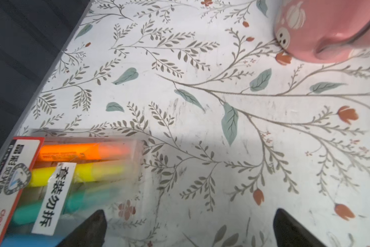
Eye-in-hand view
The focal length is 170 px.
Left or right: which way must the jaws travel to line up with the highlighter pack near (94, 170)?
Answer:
Left.
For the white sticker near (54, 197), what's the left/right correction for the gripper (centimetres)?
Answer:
10.8 centimetres to the left.
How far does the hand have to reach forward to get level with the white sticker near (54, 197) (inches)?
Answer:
1.4 inches.
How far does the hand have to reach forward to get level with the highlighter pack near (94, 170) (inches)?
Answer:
2.0 inches.
